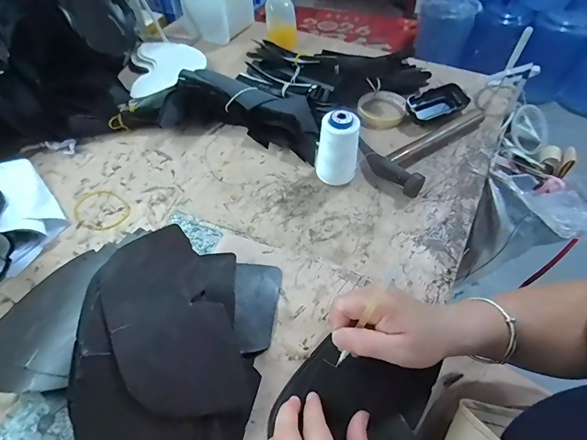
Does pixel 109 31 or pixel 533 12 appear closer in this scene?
pixel 109 31

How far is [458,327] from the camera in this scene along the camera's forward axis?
0.302 meters

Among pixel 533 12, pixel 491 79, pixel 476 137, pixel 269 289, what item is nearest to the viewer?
pixel 269 289

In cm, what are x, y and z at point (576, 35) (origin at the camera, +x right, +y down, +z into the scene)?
(118.3, -77.2, 143.4)

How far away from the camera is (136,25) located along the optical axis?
73.3 centimetres

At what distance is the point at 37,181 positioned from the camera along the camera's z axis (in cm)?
49.8

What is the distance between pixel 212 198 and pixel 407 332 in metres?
0.328

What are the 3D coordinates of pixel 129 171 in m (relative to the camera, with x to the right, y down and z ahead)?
(-0.253, -0.075, 0.530)

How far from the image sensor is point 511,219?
1.800ft

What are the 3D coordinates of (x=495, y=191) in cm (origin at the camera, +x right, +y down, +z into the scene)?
(30.7, -4.3, 52.1)

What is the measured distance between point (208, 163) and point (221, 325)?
29.2 cm

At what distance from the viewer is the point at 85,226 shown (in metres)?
0.472

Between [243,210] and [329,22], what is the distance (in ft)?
7.103

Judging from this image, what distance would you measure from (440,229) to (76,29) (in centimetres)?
62.9

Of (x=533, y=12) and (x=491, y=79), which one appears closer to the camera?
(x=491, y=79)

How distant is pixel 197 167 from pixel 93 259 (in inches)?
8.44

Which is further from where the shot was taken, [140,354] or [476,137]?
[476,137]

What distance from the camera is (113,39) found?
64.1 cm

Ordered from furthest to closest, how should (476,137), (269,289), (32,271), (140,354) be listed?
1. (476,137)
2. (32,271)
3. (269,289)
4. (140,354)

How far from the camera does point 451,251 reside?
0.427 metres

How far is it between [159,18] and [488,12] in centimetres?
140.1

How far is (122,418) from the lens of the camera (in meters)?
0.273

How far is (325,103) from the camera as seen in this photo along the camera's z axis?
0.562 meters
